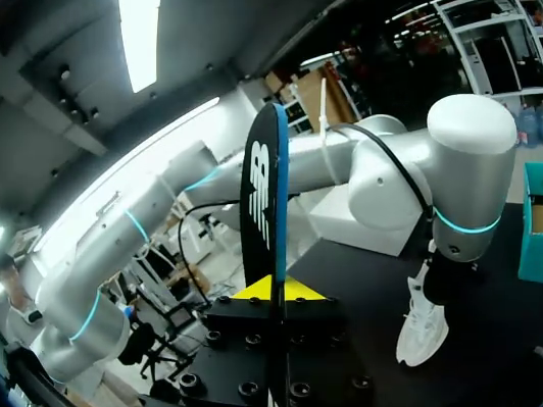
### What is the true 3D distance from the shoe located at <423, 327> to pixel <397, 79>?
around 3.88 metres

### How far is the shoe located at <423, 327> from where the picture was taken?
around 0.30 metres

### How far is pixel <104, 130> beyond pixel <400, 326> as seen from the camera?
around 2.87 metres

